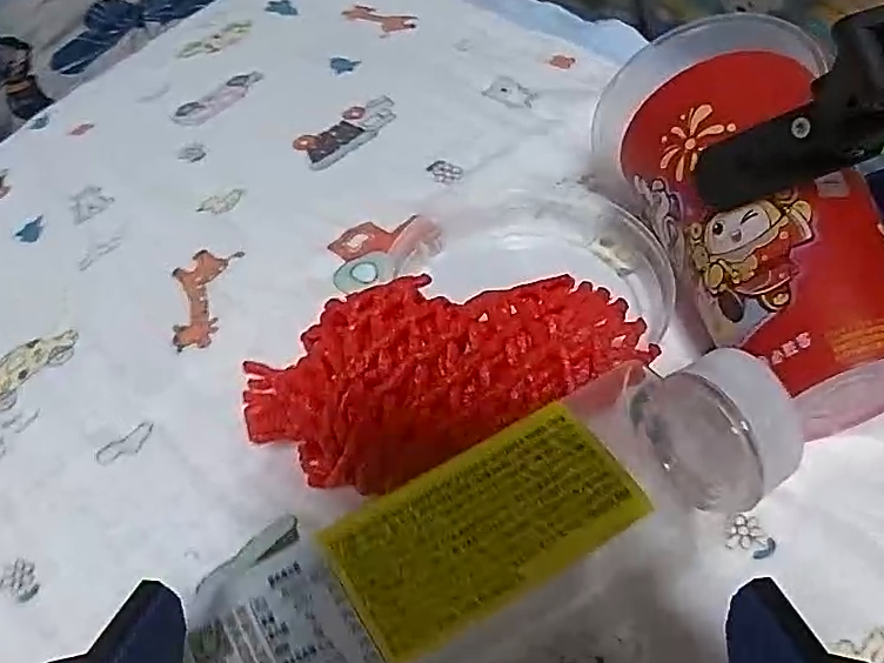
**Question:** After spinning the image a half circle, would the cup lie right or left of centre?
**Answer:** left

**Question:** Dragging the mouse pointer from the red netting to the cup in this image, which way would it move, right or left?
**Answer:** right

**Question:** Cropping slivers off the image's upper edge, which object is lost sooner, the red netting or the cup?
**Answer:** the cup

